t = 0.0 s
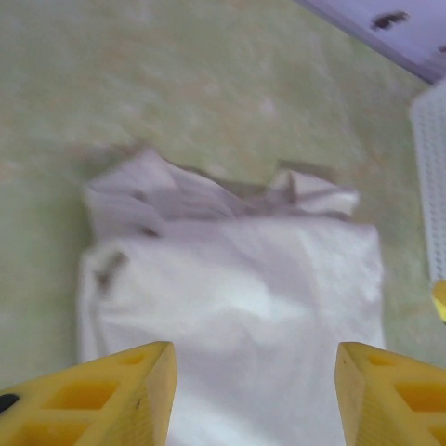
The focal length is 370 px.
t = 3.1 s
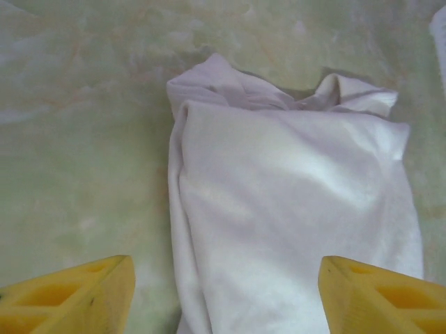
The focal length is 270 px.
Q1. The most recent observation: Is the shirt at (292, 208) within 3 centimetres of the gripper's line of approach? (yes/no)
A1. no

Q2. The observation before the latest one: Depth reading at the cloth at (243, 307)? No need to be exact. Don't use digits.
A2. twenty-three centimetres

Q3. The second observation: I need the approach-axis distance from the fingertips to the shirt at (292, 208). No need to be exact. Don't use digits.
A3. eight centimetres

